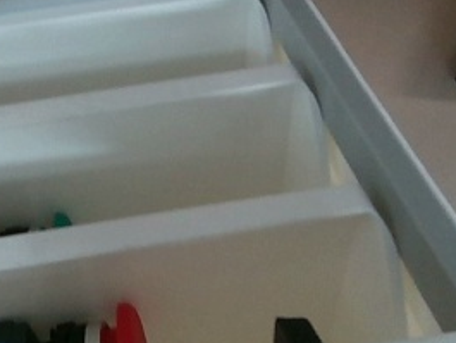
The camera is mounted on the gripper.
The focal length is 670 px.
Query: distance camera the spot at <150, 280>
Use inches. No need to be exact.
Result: 9 in
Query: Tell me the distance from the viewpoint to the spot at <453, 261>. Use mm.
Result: 202 mm
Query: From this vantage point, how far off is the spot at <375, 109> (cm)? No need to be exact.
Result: 24 cm
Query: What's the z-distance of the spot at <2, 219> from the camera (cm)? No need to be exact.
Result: 29 cm
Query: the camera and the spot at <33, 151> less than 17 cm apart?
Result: no
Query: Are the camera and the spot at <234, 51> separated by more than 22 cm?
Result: yes
